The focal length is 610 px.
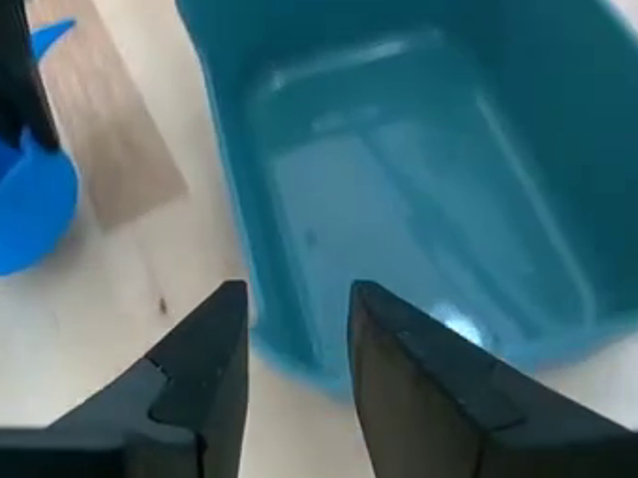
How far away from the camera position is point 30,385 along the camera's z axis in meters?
0.253

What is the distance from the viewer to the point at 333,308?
10.20 inches

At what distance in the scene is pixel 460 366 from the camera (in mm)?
76

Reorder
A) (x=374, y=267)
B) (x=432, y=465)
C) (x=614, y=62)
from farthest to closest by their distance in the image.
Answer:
(x=374, y=267), (x=614, y=62), (x=432, y=465)

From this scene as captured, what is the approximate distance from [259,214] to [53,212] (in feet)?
0.295

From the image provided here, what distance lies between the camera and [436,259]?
0.871 ft

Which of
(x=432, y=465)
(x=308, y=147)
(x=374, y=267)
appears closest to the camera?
(x=432, y=465)

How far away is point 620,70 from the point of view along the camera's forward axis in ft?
0.707

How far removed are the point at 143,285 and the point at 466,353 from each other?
0.217m

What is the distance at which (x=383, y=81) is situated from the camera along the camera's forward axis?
31.4 centimetres

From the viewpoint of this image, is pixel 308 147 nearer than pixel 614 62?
No

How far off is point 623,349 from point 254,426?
0.142m

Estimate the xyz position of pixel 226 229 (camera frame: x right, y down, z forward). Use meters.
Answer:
(-0.044, -0.005, 0.283)

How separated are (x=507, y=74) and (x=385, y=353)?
9.15 inches

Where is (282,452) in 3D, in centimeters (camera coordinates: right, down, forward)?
(-1.5, 8.1, 23.6)

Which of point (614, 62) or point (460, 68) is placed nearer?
point (614, 62)

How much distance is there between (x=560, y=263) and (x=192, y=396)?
225 millimetres

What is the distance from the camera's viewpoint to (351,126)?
0.302 m

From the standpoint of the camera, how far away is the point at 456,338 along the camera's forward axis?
3.33 inches

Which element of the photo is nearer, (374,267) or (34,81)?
(34,81)

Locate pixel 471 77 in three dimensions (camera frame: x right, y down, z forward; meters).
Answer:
(0.075, -0.080, 0.310)

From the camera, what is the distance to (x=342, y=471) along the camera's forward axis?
23.2cm

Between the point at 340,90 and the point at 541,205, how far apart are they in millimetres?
111
